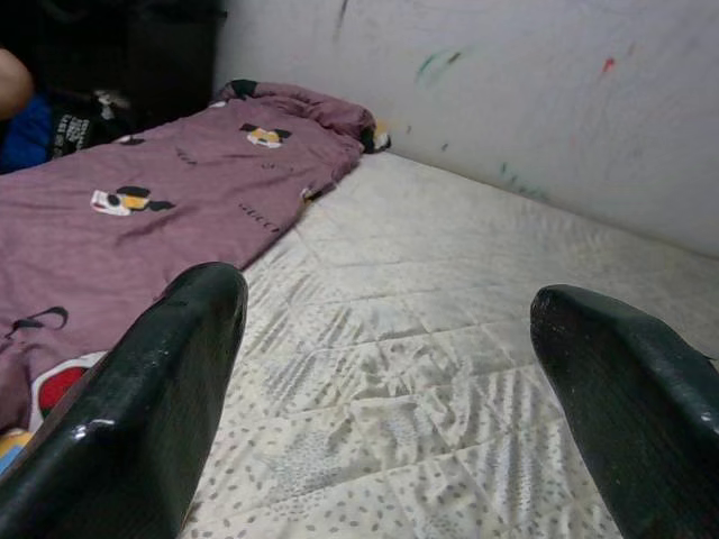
Query: Does the spot at <71, 135> lie beyond 930mm of the camera? Reply YES or NO.
Result: YES
Query: Please compute the straight-line distance between the spot at <242, 198> and the spot at <238, 154>. [mm]
Result: 216
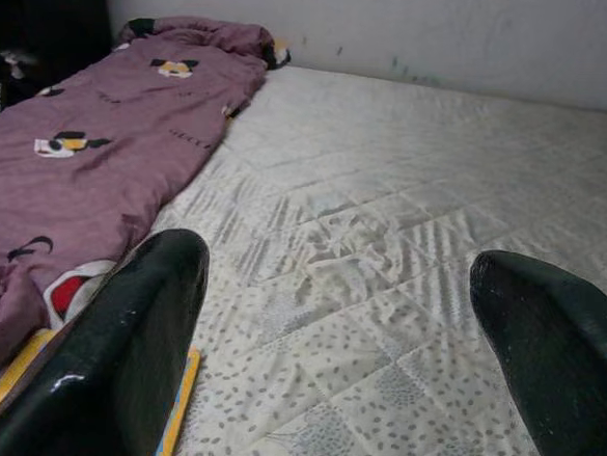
Query: Does the spot at <431, 374> lie beyond 200mm of the camera? Reply YES or NO.
Result: YES
Query: Please compute the straight-line distance between the spot at <378, 165> and the spot at <551, 134>. [mm]
Result: 569
